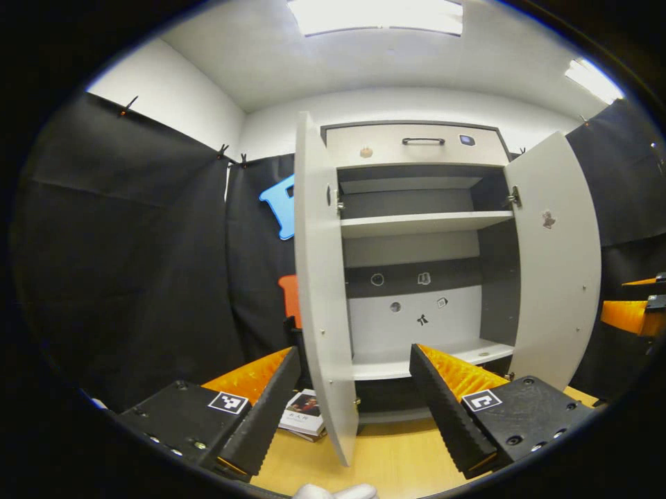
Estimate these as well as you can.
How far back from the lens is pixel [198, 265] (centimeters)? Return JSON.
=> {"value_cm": 79.9}
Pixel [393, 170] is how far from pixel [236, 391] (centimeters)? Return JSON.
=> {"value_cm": 56.9}
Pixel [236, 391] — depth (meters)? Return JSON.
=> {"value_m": 0.081}
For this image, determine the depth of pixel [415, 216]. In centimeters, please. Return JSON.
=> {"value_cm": 46.2}
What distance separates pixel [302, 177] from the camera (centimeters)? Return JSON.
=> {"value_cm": 26.0}
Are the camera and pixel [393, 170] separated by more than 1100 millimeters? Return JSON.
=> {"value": false}
